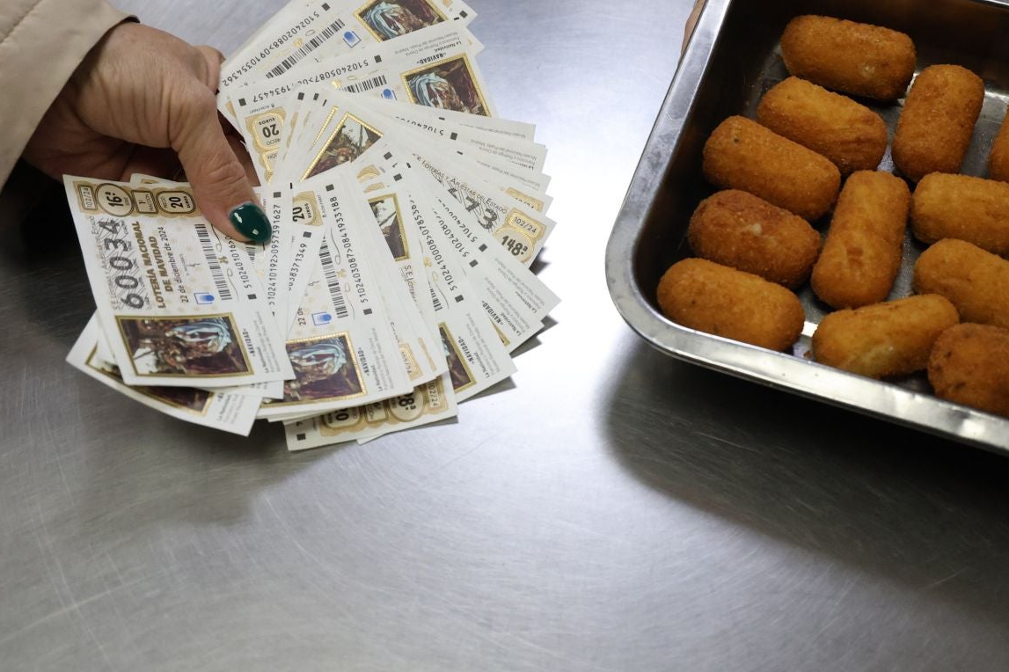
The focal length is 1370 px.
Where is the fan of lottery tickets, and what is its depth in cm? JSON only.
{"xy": [344, 224], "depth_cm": 57.0}
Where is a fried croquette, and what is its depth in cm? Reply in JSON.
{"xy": [884, 336], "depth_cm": 53.1}
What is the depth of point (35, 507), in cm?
50.6
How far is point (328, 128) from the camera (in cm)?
59.8
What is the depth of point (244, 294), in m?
0.55
